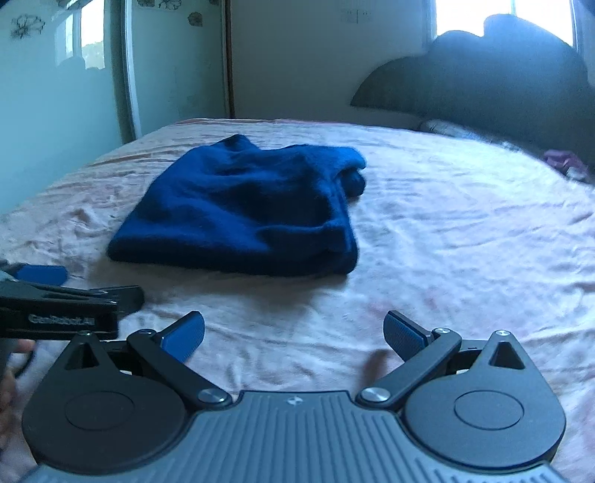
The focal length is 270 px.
Question: What's the straight distance from the point at [164, 24] over to the point at [422, 31]?
A. 1807 mm
B. 1257 mm
Answer: B.

Question: What's the straight distance from the point at [182, 23] over to the point at [98, 252]?
A. 4574 mm
B. 1317 mm
C. 707 mm
D. 2454 mm
Answer: B.

Question: What's the straight distance from the point at [283, 179] over to the point at [269, 142]?
A. 134 mm
B. 208 mm
C. 86 mm
D. 324 mm
Answer: D.

Question: Is the point at [269, 142] at less than 1000 mm from the camera?
A. Yes
B. No
Answer: A.

Question: In terms of distance from the camera, does the point at [164, 24] exceed the point at [349, 98]?
A. Yes
B. No
Answer: B.

